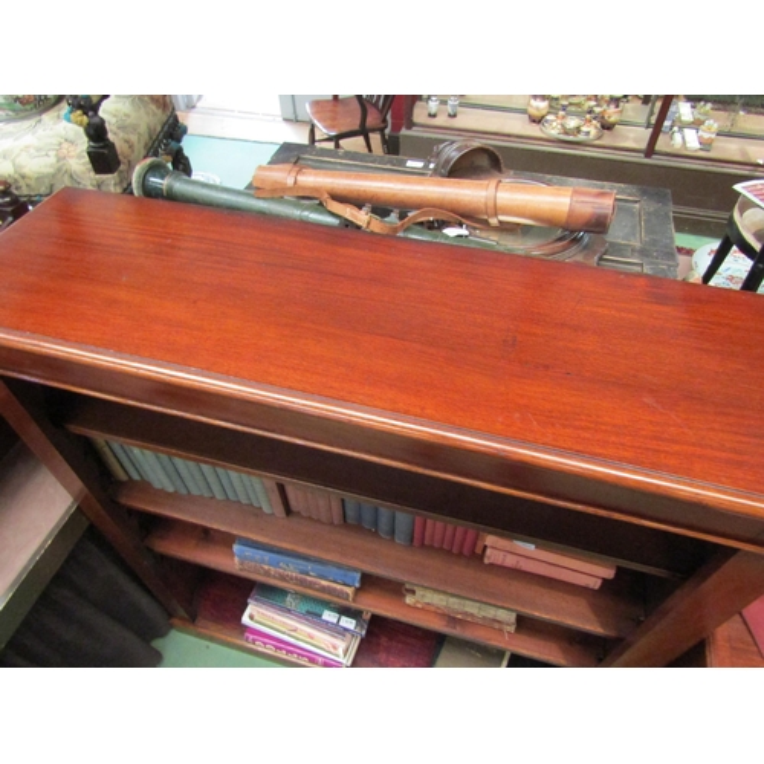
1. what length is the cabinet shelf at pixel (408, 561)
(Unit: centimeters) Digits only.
99.8
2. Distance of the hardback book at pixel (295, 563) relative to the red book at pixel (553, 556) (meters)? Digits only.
0.518
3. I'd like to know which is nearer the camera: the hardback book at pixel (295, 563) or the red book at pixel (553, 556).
red book
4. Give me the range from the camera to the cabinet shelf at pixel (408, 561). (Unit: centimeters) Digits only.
123.9
